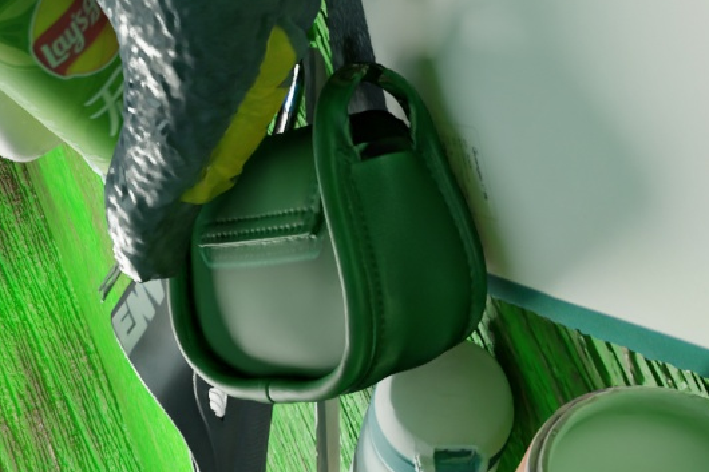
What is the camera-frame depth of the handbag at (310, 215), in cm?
47.8
